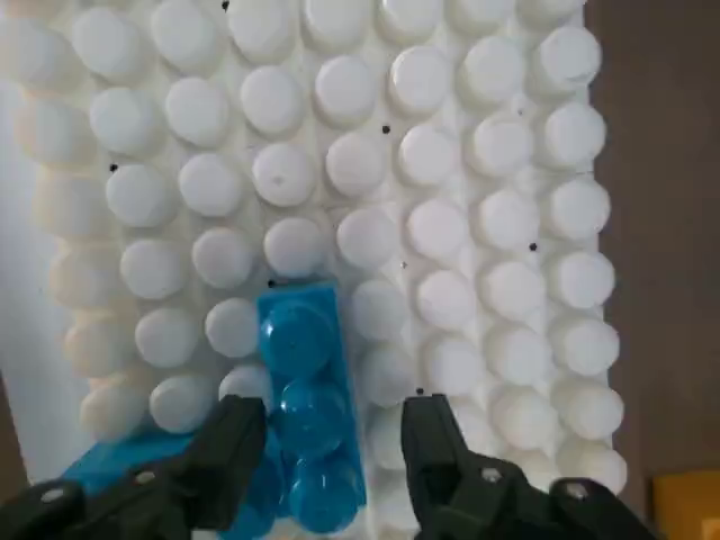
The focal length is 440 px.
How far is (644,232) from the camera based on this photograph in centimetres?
22.8

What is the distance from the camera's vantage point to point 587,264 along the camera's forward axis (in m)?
0.192

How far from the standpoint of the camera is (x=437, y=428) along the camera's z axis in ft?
0.396

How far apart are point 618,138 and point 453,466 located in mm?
198

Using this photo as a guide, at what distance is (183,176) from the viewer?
183 millimetres

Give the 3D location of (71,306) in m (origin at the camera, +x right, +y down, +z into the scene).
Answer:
(-0.128, 0.014, 0.189)

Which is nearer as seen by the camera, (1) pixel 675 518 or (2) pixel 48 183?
(2) pixel 48 183

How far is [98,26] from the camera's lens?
0.574ft

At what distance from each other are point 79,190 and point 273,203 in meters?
0.083

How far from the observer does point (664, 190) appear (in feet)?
0.741

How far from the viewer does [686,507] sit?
22.6cm

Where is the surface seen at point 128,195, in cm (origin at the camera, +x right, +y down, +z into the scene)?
(-9.9, -3.4, 18.3)

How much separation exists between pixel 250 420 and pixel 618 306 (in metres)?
0.203

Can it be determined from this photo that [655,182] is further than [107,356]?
Yes

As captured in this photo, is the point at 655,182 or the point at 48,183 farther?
the point at 655,182

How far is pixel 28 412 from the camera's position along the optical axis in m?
0.218

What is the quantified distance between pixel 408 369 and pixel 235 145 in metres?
0.125
